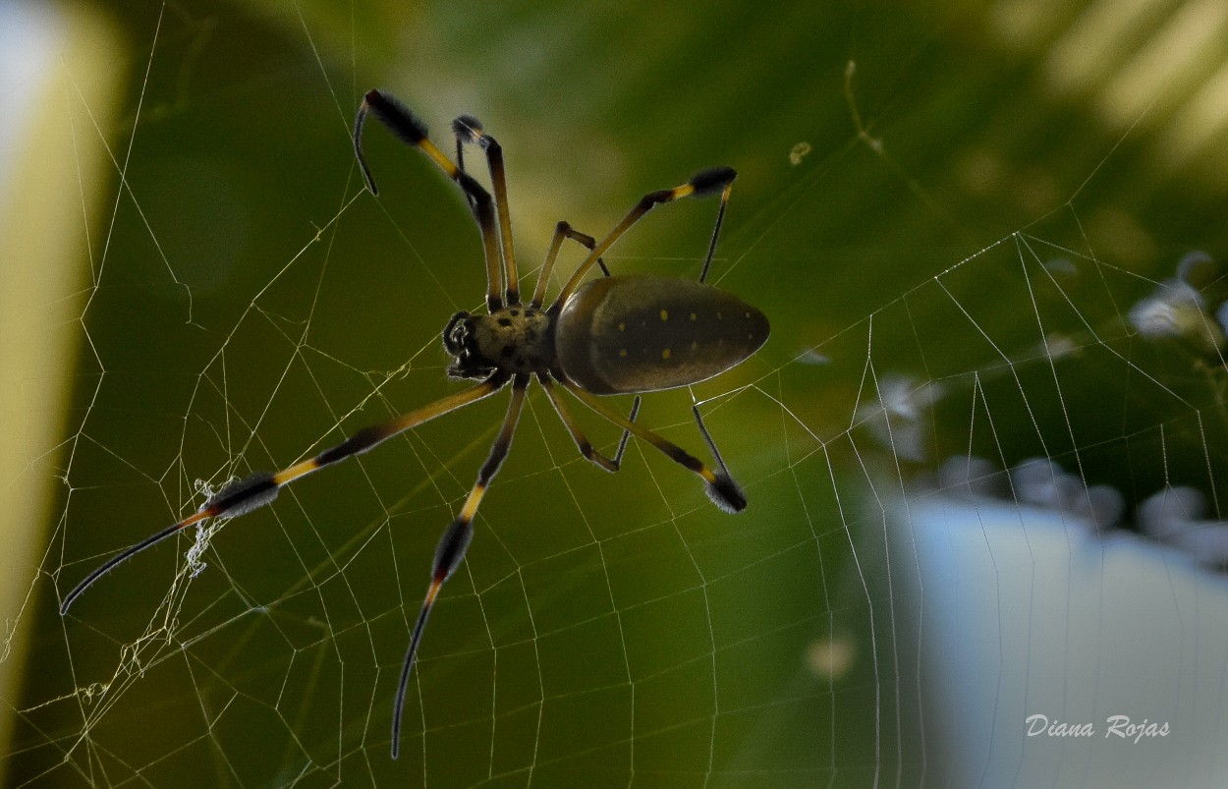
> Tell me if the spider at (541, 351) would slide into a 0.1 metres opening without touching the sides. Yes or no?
yes
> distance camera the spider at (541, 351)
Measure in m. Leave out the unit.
0.086
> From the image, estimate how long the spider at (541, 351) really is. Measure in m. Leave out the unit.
0.072
